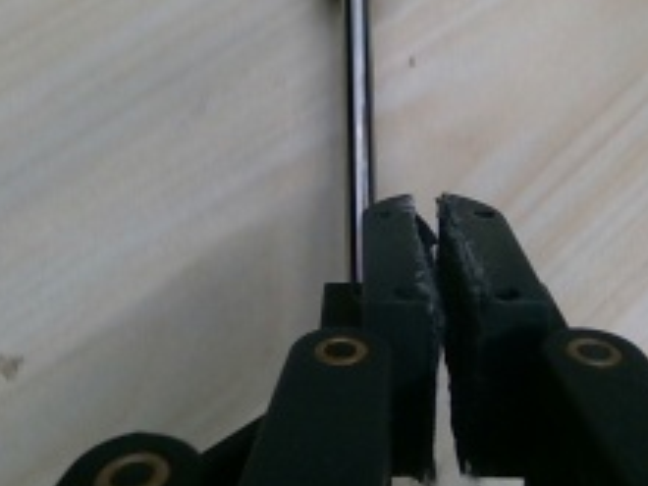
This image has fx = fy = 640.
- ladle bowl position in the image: Ladle bowl not visible
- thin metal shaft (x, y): (354, 107)
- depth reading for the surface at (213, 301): 14.1 centimeters
